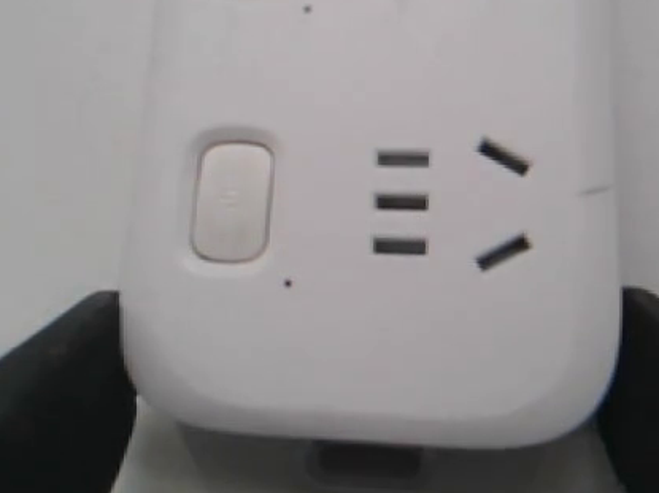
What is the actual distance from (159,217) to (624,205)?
8.0 cm

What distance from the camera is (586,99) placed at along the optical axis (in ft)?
0.353

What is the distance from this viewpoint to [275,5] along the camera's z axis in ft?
0.384

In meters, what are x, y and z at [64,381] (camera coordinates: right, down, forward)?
(-0.033, 0.016, 0.101)

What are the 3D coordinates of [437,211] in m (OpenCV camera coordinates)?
(0.015, -0.005, 0.107)

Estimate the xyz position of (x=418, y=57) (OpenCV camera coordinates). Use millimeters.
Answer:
(13, -27, 111)

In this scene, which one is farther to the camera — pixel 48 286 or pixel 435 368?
pixel 48 286

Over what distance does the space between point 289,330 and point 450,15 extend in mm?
51

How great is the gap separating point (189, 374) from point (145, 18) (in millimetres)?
79

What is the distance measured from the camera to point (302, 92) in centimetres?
11.3

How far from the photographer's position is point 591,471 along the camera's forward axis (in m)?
0.131

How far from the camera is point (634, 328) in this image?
108 mm

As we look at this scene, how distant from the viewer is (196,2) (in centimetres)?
12.1

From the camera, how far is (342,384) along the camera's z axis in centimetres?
10.5

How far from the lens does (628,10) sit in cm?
14.2

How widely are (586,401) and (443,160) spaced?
0.037m

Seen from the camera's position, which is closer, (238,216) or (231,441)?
(238,216)

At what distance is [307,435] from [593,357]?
3.9 centimetres

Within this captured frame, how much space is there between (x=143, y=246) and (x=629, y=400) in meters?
0.072

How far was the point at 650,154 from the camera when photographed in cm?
13.8

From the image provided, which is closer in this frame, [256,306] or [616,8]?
[256,306]
